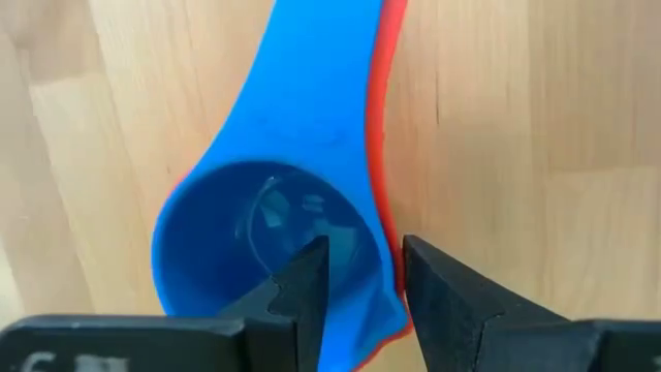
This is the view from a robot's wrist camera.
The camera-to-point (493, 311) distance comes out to six centimetres.
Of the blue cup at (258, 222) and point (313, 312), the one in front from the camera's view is point (313, 312).
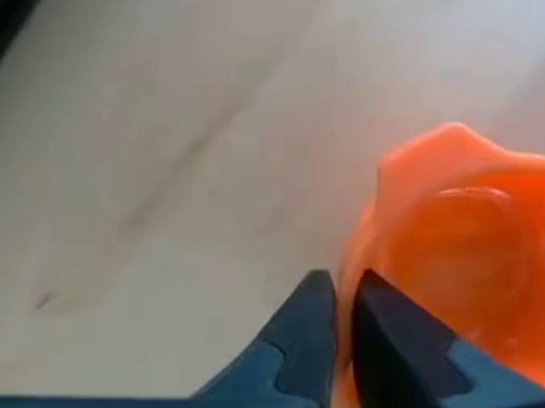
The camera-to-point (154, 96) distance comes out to thirteen centimetres.
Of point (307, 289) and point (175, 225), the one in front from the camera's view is point (307, 289).
